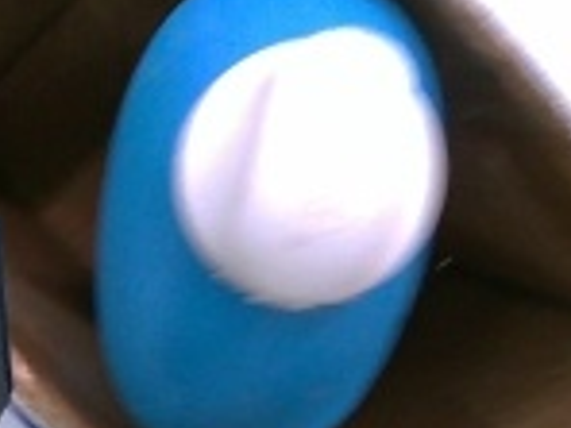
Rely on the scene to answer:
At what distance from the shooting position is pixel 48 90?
11.09 inches

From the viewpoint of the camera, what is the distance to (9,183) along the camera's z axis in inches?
10.88

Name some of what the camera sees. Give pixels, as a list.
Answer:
- white cap (264,237)

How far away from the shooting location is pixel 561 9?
313 mm

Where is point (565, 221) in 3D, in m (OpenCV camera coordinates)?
(0.054, 0.002, 0.167)

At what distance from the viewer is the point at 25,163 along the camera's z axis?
0.919ft

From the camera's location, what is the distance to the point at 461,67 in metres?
0.152

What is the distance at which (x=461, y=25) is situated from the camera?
14.1cm

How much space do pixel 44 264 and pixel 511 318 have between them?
130 mm

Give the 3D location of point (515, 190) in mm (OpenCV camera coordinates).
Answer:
(47, -5, 176)

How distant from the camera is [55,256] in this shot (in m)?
0.255

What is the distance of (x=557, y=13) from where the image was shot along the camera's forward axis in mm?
313
